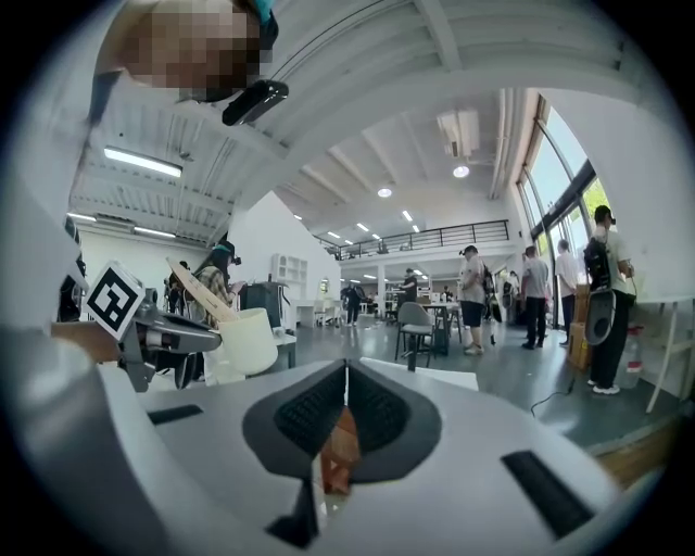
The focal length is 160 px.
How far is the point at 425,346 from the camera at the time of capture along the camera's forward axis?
2397 mm

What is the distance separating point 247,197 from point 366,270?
5.81 m

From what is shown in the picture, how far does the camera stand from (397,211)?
7.26 m

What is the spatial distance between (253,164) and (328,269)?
4.02 metres

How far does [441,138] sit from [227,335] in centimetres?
705.2

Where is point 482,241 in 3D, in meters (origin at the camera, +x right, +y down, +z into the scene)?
(4.933, -1.425, 5.080)

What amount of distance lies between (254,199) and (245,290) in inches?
61.32

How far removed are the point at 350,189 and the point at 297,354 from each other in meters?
7.96

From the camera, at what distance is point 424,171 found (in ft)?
19.78

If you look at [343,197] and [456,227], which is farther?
[343,197]

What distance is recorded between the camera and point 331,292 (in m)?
5.57

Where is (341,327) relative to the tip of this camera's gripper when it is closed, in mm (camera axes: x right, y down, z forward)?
(-253, 1274, 4316)

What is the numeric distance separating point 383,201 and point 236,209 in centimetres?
677.5

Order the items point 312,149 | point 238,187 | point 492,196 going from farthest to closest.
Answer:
point 492,196 > point 238,187 > point 312,149

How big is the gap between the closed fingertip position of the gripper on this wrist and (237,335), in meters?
0.19

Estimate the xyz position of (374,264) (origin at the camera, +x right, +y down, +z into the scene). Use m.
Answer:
(1.029, -0.672, 7.172)

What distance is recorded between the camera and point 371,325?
193.21 inches

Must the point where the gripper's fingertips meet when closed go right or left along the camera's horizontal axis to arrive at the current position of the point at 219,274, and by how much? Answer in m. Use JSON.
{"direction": "left", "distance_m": 1.003}

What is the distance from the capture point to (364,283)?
301.04 inches

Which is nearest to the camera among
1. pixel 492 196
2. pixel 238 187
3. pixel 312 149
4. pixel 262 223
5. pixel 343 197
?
pixel 312 149

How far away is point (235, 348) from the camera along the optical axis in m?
0.20

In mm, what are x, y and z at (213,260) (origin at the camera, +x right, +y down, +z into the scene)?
(-1125, -160, 1104)

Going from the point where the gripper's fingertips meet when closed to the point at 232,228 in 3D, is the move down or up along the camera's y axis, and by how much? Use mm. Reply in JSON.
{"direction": "up", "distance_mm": 970}

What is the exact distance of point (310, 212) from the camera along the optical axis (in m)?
8.84

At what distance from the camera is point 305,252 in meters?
4.72

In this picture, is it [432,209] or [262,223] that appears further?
[432,209]

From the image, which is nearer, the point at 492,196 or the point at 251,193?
the point at 251,193
